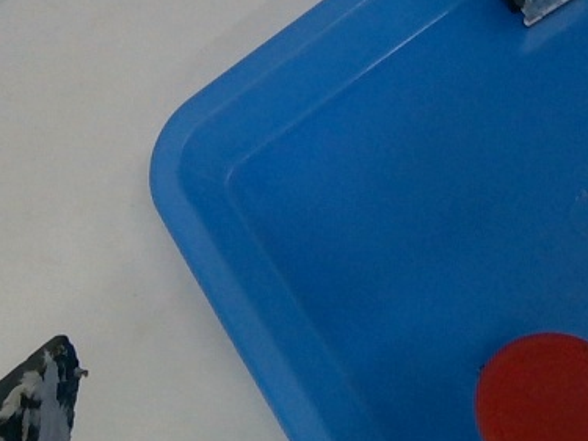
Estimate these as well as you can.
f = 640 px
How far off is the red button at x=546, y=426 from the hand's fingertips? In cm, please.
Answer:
about 8.3 centimetres
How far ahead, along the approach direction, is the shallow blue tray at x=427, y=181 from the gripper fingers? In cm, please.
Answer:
about 15.4 centimetres
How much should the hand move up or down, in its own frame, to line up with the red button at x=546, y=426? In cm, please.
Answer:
down 5.4 centimetres
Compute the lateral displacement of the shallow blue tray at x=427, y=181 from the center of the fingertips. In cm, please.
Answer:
right 4.9 centimetres
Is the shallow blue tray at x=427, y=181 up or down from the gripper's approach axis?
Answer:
down
